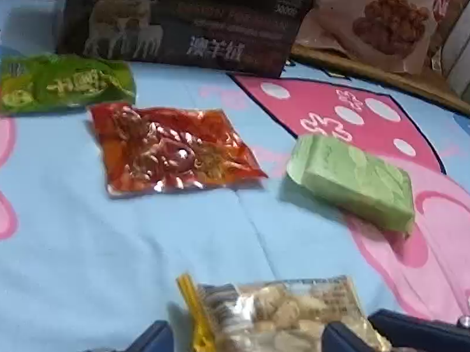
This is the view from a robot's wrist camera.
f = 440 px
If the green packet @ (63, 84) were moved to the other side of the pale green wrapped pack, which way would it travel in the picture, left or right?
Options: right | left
right
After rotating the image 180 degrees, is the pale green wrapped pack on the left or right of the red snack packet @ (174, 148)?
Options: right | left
left
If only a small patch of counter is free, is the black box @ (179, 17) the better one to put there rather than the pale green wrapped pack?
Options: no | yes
no
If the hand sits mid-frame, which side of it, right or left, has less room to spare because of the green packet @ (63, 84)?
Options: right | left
left
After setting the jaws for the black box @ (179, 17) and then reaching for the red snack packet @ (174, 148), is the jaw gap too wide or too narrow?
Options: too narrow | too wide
too wide
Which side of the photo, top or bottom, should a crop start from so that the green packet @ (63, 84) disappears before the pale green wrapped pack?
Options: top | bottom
top
